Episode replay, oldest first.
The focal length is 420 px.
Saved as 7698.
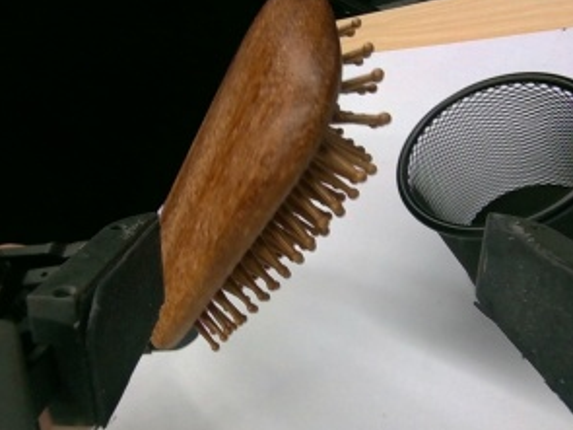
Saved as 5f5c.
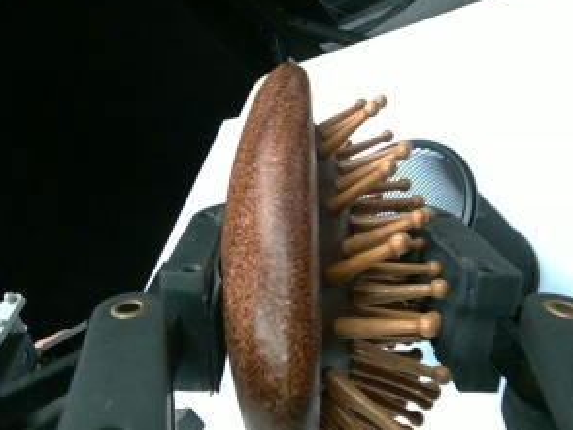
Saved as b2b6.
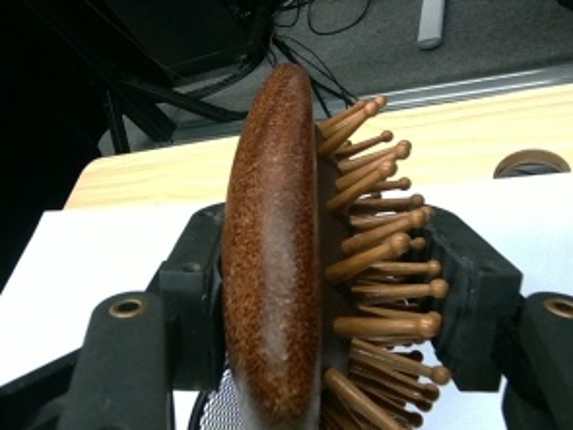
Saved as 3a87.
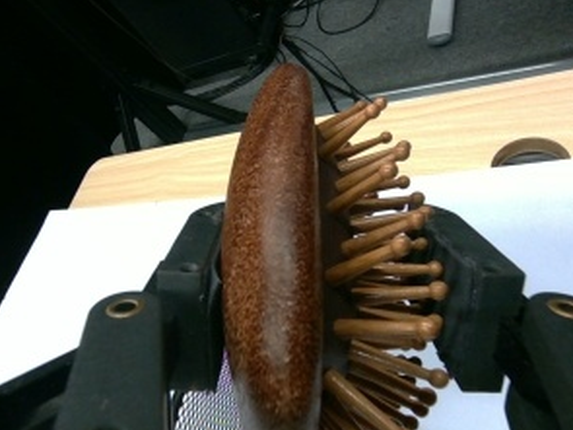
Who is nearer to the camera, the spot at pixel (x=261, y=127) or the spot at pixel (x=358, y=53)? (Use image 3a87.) spot at pixel (x=261, y=127)
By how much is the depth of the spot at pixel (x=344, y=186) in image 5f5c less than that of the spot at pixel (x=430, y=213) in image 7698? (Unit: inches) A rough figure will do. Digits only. 4
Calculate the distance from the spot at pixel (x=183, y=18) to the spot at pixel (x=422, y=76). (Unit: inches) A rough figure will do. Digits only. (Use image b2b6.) 33
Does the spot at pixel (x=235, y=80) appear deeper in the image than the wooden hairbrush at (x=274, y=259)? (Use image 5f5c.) yes
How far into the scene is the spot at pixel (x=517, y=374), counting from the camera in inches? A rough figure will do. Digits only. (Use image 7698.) 9
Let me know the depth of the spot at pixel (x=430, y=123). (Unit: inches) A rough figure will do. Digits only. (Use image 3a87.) 14
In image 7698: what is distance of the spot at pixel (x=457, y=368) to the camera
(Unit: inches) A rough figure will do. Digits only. 10
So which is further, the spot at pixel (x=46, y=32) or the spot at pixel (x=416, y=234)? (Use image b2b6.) spot at pixel (x=46, y=32)
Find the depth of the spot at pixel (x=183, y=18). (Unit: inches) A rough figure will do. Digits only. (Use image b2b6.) 58
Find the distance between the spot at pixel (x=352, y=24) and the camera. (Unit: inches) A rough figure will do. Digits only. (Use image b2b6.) 60
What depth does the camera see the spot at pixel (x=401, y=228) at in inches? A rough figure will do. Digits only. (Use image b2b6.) 3
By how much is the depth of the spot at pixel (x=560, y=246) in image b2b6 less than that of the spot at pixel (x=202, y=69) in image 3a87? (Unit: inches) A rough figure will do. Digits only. 55
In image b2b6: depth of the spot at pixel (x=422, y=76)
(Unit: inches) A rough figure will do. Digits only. 49
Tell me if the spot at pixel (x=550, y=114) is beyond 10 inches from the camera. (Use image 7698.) no
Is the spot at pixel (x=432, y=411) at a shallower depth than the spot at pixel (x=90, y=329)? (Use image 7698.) no
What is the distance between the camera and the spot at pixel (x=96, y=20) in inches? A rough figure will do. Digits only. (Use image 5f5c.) 48
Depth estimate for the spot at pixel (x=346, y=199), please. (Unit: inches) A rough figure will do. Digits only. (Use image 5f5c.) 4
